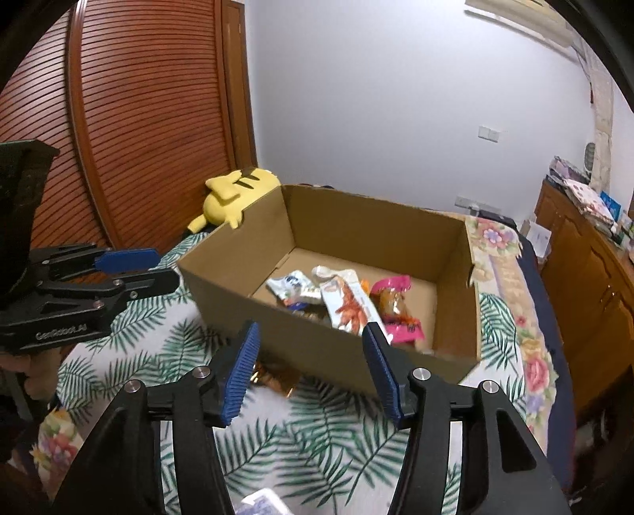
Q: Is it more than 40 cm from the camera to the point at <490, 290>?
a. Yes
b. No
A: a
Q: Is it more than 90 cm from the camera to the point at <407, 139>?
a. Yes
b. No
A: a
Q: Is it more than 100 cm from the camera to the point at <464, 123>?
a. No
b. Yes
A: b
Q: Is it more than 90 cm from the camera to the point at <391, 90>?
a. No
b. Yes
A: b
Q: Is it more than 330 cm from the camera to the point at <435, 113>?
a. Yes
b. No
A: b
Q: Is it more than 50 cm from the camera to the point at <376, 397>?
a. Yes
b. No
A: b
